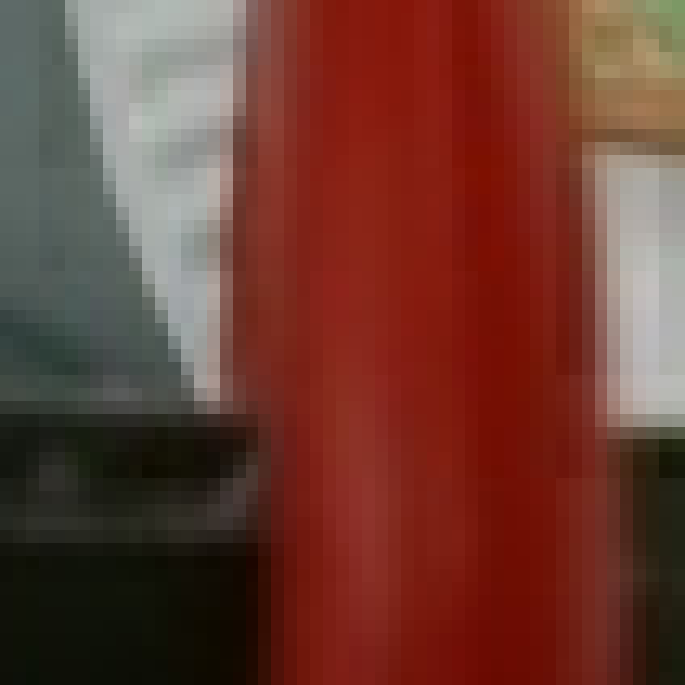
1. What is the depth value of the spot at pixel (174, 109)? (in mm) Tell me briefly.
194 mm.
2. What is the depth value of the spot at pixel (678, 122)? (in mm) Tell me briefly.
165 mm.
3. What is the depth value of the spot at pixel (213, 135)? (in mm) Tell me briefly.
194 mm.
4. What is the depth value of the spot at pixel (187, 187)? (in mm) Tell me briefly.
196 mm.
5. What is the depth value of the spot at pixel (600, 84)? (in mm) Tell me briefly.
168 mm.
